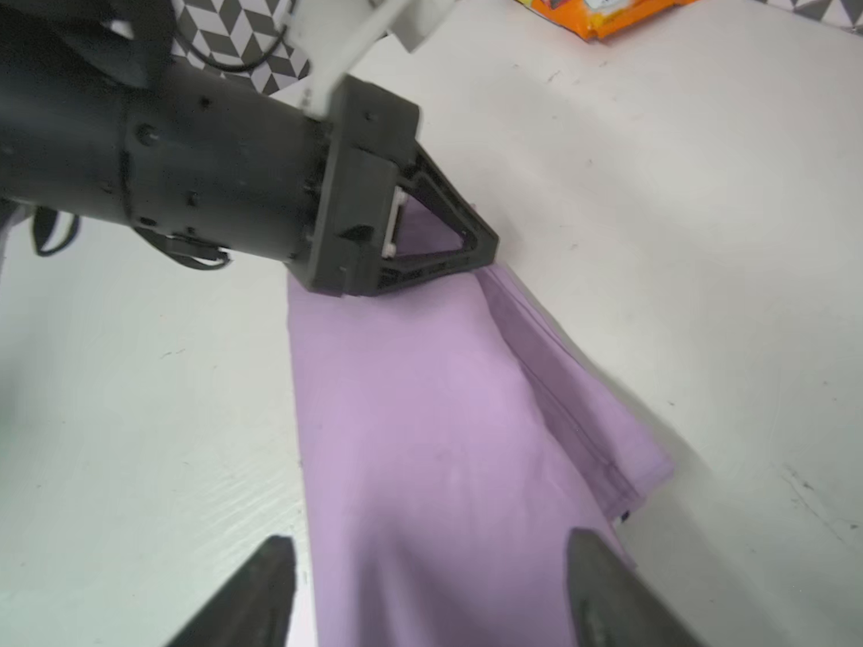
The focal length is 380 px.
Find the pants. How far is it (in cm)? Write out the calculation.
Position in the image: (423, 412)
Edges: (302, 473), (662, 451)
Size in pixels = √((662 - 302)² + (473 - 451)²) = 361 px
Physical size ≈ 15.0 cm
Distance from the camera = focal length × physical size / size in pixels = 380 × 15.0 / 361 = 15.8 cm
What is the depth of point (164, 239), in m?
0.140
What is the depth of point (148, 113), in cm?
11.3
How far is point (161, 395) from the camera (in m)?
0.255
